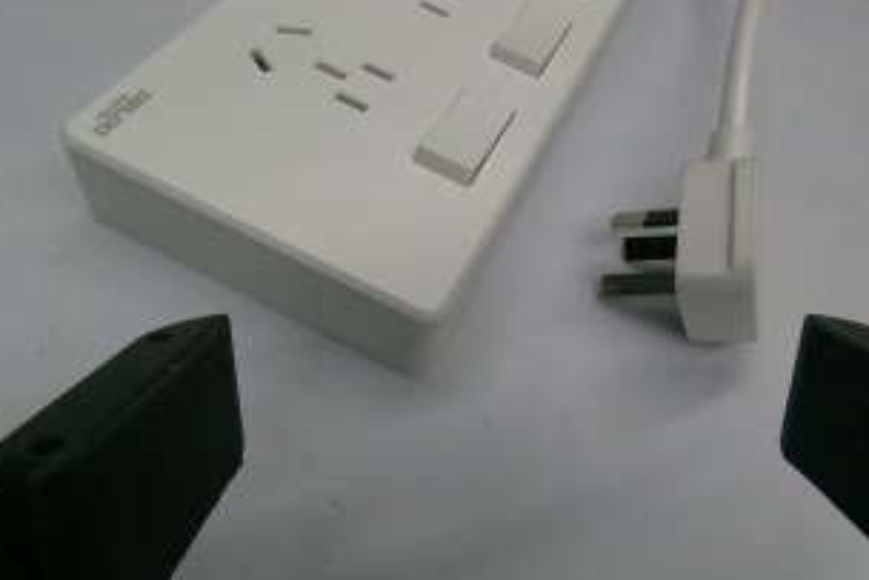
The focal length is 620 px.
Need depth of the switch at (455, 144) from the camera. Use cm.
Estimated at 13.8 cm.
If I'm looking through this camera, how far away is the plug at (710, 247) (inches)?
Roughly 5.1 in from the viewpoint.
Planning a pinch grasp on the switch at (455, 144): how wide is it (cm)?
The switch at (455, 144): about 1.4 cm.
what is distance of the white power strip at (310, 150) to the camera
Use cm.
Depth: 13.1 cm.
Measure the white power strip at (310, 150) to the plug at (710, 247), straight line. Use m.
Looks like 0.087 m.
